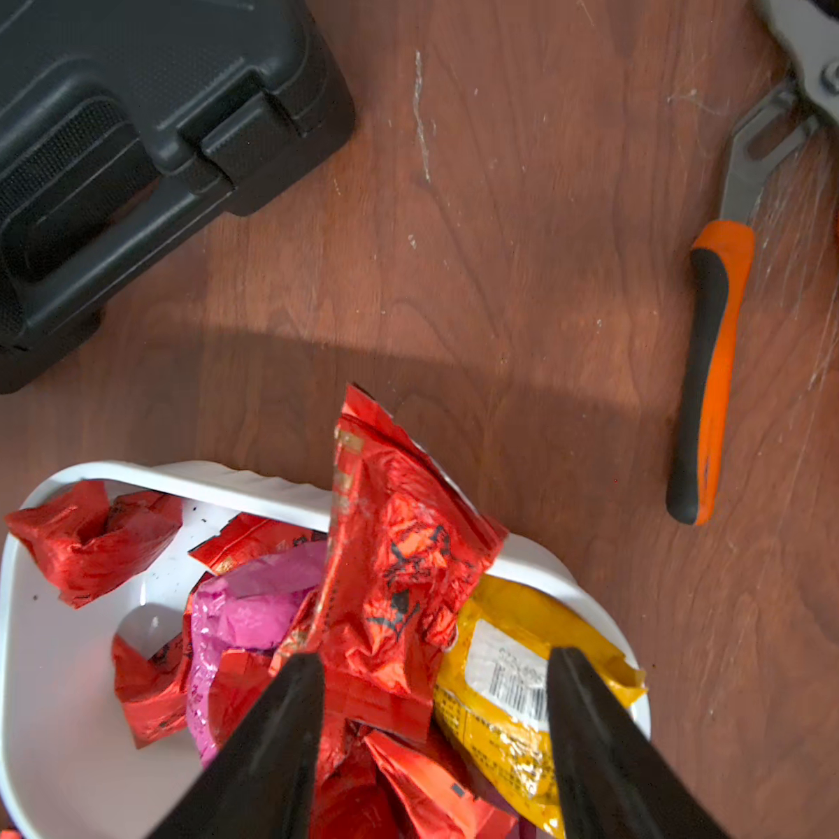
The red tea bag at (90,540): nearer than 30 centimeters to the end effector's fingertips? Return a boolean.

True

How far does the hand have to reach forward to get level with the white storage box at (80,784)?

Approximately 5.4 centimeters.

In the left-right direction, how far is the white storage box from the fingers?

16.1 centimeters left.

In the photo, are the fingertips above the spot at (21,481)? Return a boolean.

False.

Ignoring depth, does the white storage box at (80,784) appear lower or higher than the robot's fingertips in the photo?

In the photo, the white storage box at (80,784) appears lower than the robot's fingertips.

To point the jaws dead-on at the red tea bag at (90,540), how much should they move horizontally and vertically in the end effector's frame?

It's 13.6 centimeters left and 3.5 centimeters down in the gripper's frame.

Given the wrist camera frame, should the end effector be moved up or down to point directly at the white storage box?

Down, toward the white storage box.

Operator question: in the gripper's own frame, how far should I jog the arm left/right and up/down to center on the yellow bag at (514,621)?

In the gripper's frame, pointing the fingers straight at the yellow bag at (514,621) calls for a shift of 2.2 centimeters right and 2.8 centimeters down.

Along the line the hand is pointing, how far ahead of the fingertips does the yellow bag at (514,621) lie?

I'd say 3.8 centimeters.

